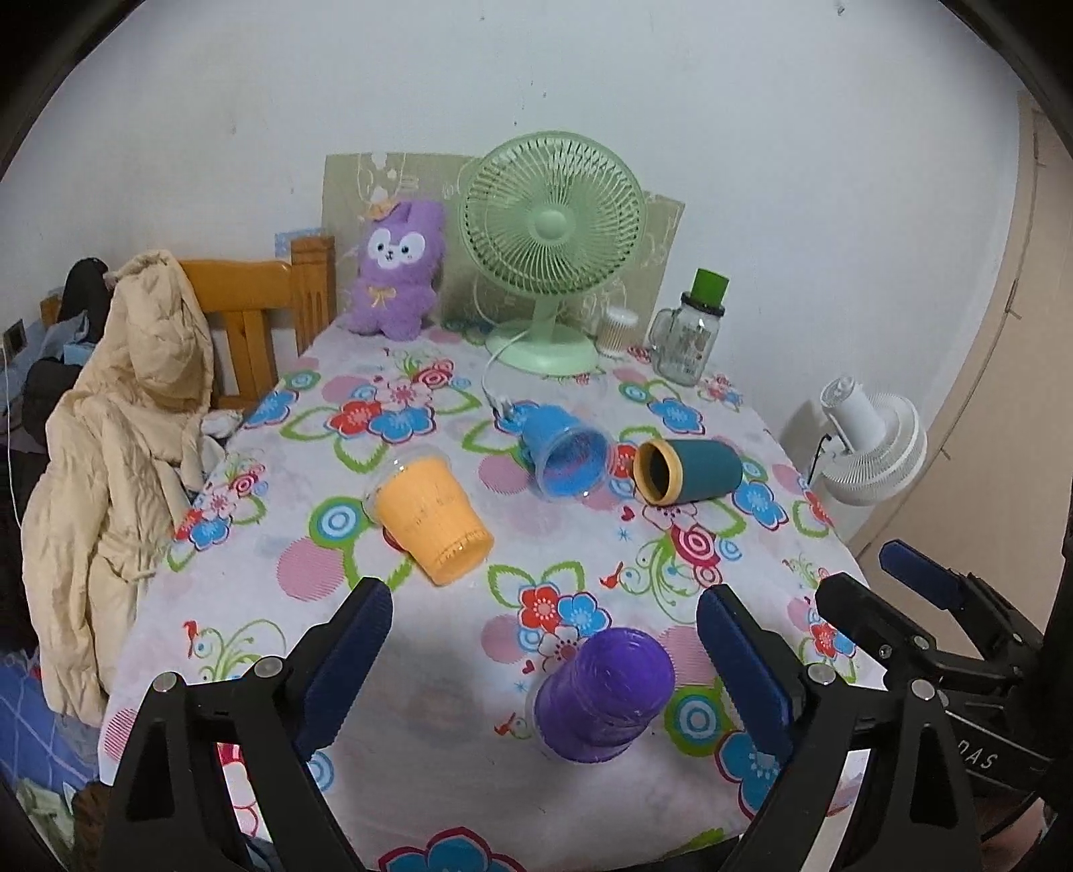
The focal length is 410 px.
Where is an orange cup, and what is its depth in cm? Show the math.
Position in the image: (419, 501)
Edges: (400, 545), (461, 487)
Span in the image = sqrt((461 - 400)**2 + (545 - 487)**2) = 84 px
True span ~ 6.0 cm
Depth = focal length * true span / span in the image = 410 * 6.0 / 84 = 29.3 cm
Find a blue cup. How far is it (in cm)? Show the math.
Position in the image: (583, 458)
Edges: (552, 405), (585, 494)
Span in the image = sqrt((585 - 552)**2 + (494 - 405)**2) = 95 px
True span ~ 9.0 cm
Depth = focal length * true span / span in the image = 410 * 9.0 / 95 = 38.8 cm
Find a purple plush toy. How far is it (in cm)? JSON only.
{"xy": [393, 295], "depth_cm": 53.8}
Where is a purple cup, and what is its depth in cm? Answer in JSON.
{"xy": [605, 697], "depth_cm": 16.5}
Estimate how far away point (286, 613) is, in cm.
24.0
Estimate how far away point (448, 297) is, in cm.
65.4
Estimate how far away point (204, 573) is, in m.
0.24
